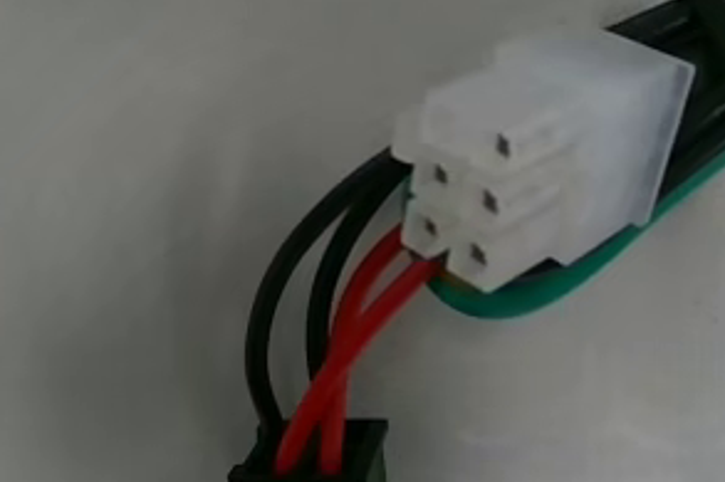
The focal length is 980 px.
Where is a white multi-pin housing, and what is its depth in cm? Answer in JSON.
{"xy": [538, 156], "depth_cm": 6.3}
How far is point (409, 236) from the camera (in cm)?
6.9
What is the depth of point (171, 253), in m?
0.101
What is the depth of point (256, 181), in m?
0.099
